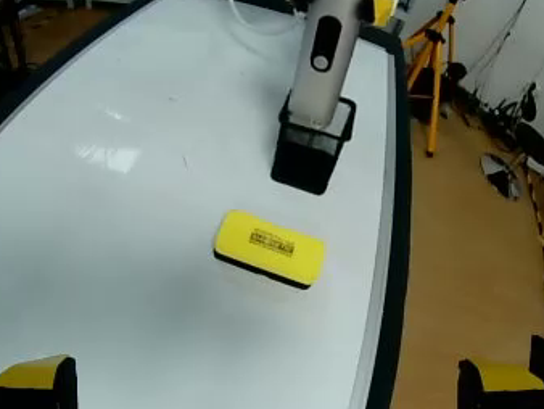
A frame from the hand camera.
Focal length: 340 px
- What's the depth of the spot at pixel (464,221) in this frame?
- ~156.3 centimetres
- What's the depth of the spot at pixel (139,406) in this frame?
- ~24.6 centimetres
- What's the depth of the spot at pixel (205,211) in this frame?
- ~37.8 centimetres
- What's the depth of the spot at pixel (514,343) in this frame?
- ~119.7 centimetres
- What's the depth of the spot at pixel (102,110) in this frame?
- ~44.3 centimetres
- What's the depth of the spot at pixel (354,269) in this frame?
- ~37.2 centimetres
